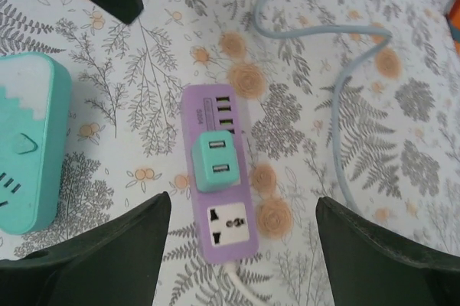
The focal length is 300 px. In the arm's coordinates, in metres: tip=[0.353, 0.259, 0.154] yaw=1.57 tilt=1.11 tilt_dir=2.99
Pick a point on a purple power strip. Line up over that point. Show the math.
Purple power strip: at (230, 203)
Going straight down, the gripper lands at: (204, 213)
Offset right in the picture ≈ 0.023 m
Offset up in the picture ≈ 0.010 m
Picture right, in the arm's axes = (cos(yaw), sin(yaw)) = (cos(1.57), sin(1.57)) = (0.001, 1.000)
Picture up, in the arm's axes = (-sin(yaw), cos(yaw)) = (-1.000, 0.001)
Move = offset right * picture right + offset up * picture up = 0.023 * (0.001, 1.000) + 0.010 * (-1.000, 0.001) = (-0.010, 0.023) m
Goal = tip + move = (0.353, 0.259) + (-0.010, 0.023) = (0.343, 0.282) m
Length of the move = sqrt((-0.010)^2 + 0.023^2) = 0.025 m
Lined up before moving (within 0.02 m)? 0.025 >= 0.02, so no
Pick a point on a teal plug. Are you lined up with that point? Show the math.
Teal plug: at (216, 170)
Going straight down, the gripper lands at: (204, 213)
Offset right in the picture ≈ 0.000 m
Offset up in the picture ≈ 0.029 m
Picture right, in the arm's axes = (cos(yaw), sin(yaw)) = (cos(1.57), sin(1.57)) = (0.001, 1.000)
Picture up, in the arm's axes = (-sin(yaw), cos(yaw)) = (-1.000, 0.001)
Move = offset right * picture right + offset up * picture up = 0.000 * (0.001, 1.000) + 0.029 * (-1.000, 0.001) = (-0.029, 0.000) m
Goal = tip + move = (0.353, 0.259) + (-0.029, 0.000) = (0.324, 0.259) m
Length of the move = sqrt((-0.029)^2 + 0.000^2) = 0.029 m
Lined up (within 0.02 m)? 0.029 >= 0.02, so no
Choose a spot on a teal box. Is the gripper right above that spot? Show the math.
Teal box: at (34, 81)
Going straight down, the gripper lands at: (204, 213)
Offset right in the picture ≈ -0.133 m
Offset up in the picture ≈ 0.092 m
Picture right, in the arm's axes = (cos(yaw), sin(yaw)) = (cos(1.57), sin(1.57)) = (0.001, 1.000)
Picture up, in the arm's axes = (-sin(yaw), cos(yaw)) = (-1.000, 0.001)
Move = offset right * picture right + offset up * picture up = -0.133 * (0.001, 1.000) + 0.092 * (-1.000, 0.001) = (-0.092, -0.133) m
Goal = tip + move = (0.353, 0.259) + (-0.092, -0.133) = (0.261, 0.126) m
Length of the move = sqrt((-0.092)^2 + (-0.133)^2) = 0.162 m
Lined up (within 0.02 m)? 0.162 >= 0.02, so no
